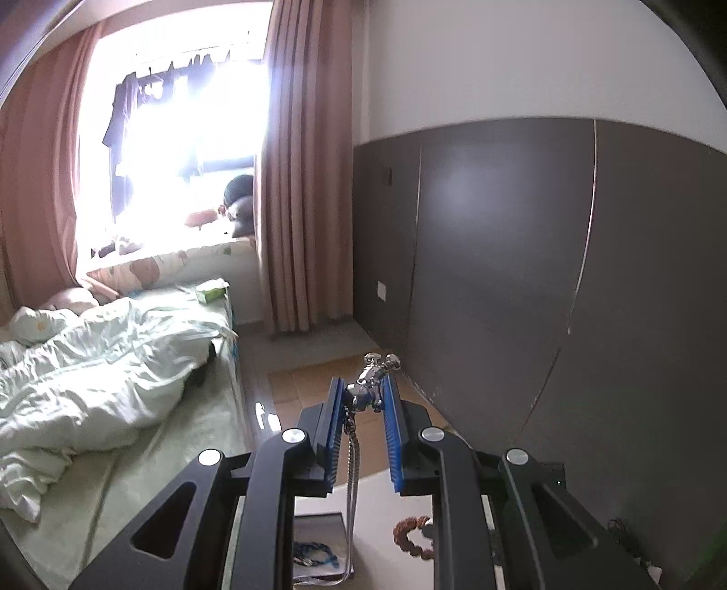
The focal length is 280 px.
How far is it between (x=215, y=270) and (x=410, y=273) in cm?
115.0

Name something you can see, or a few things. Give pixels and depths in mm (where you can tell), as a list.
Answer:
- open black jewelry box [317, 551]
- silver pendant necklace [371, 379]
- dark grey wardrobe wall [500, 272]: 792 mm
- pale green duvet [91, 371]

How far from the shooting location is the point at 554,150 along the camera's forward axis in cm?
50.5

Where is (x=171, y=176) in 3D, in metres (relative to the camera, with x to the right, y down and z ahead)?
(-1.720, -1.205, 1.840)

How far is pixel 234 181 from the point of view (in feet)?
5.23

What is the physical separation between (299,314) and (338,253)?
45.3cm

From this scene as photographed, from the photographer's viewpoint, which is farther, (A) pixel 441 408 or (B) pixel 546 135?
(A) pixel 441 408

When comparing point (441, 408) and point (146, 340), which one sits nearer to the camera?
point (146, 340)

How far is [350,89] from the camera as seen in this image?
1.30m

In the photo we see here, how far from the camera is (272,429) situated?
1.11m

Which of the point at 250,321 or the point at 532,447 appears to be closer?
the point at 532,447

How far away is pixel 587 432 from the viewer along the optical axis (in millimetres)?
528

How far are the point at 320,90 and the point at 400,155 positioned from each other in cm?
70.5

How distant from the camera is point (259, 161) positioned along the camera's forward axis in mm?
1270

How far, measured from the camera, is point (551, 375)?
2.144ft

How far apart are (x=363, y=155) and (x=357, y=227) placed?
45.0 cm

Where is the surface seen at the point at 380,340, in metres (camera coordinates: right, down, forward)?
(0.106, 0.180, 1.684)

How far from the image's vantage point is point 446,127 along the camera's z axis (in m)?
0.84
